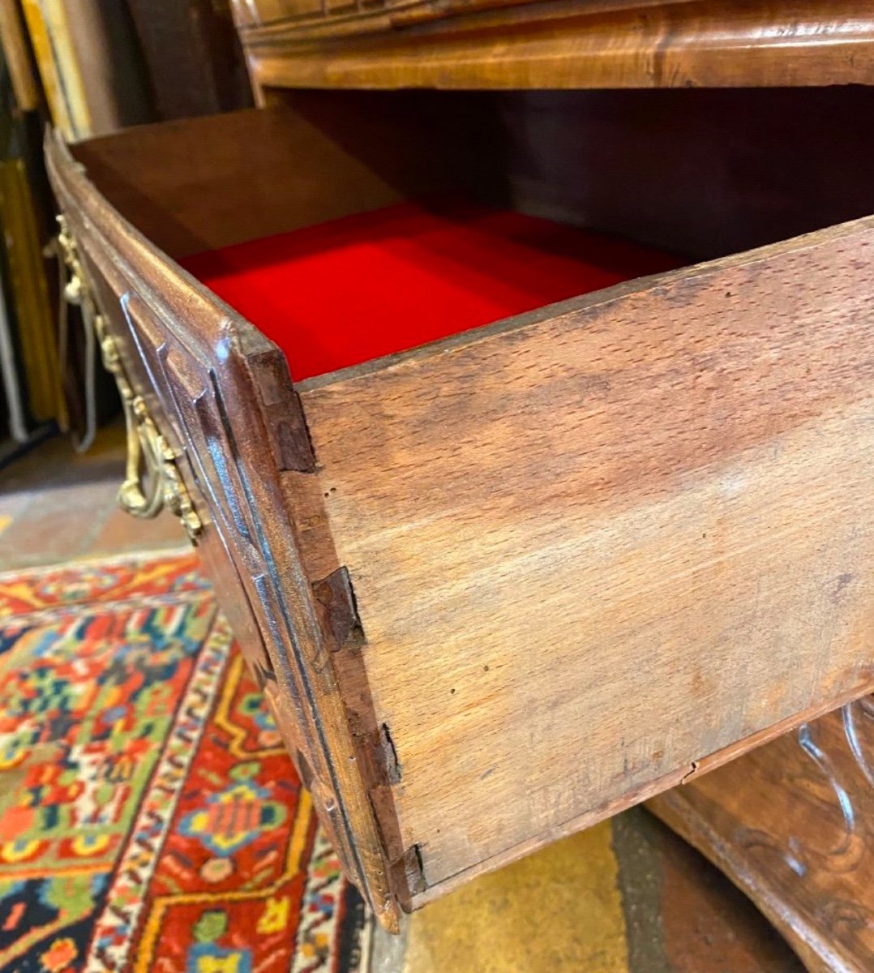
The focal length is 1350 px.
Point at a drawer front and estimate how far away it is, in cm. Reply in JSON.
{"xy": [227, 491], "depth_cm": 59.3}
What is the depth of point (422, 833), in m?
0.626
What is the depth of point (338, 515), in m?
0.558
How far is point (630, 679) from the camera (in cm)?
63.3
